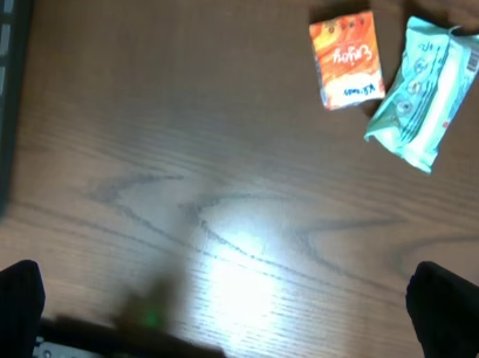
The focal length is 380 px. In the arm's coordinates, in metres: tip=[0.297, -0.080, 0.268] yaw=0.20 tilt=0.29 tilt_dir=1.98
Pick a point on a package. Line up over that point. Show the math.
Package: pixel (444, 60)
Spot straight below the gripper: (241, 133)
Gap right in the picture ≈ 0.171 m
Gap up in the picture ≈ 0.070 m
Picture right, in the arm's axes = (cos(yaw), sin(yaw)) = (cos(0.20), sin(0.20)) = (0.980, 0.199)
Picture up, in the arm's axes = (-sin(yaw), cos(yaw)) = (-0.199, 0.980)
Move = gap right · picture right + gap up · picture up = 0.171 · (0.980, 0.199) + 0.070 · (-0.199, 0.980) = (0.154, 0.103) m
Goal = tip + move = (0.297, -0.080) + (0.154, 0.103) = (0.451, 0.023) m
Length of the move = √(0.154² + 0.103²) = 0.185 m
Already lined up (within 0.02 m)? 0.185 ≥ 0.02, so no
